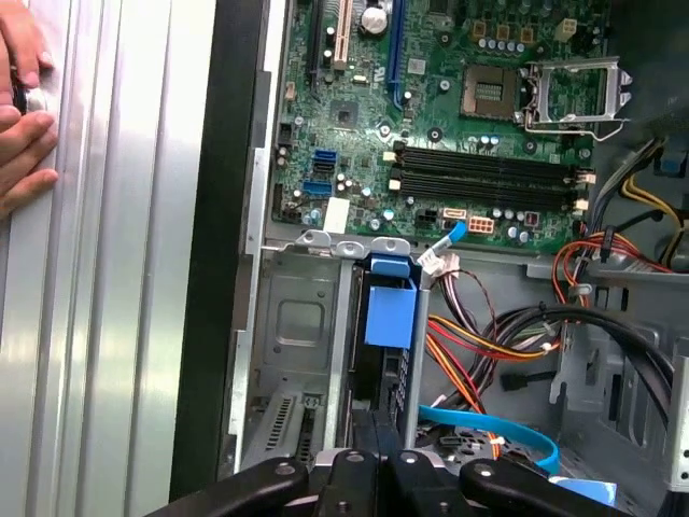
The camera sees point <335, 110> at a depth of 32.6cm.
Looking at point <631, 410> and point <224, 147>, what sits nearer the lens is point <224, 147>.
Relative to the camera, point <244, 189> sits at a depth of 17.2cm.
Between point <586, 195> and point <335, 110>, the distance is 19.7cm.
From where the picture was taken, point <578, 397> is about 29.2cm away.
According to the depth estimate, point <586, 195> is 31.1cm from the camera.
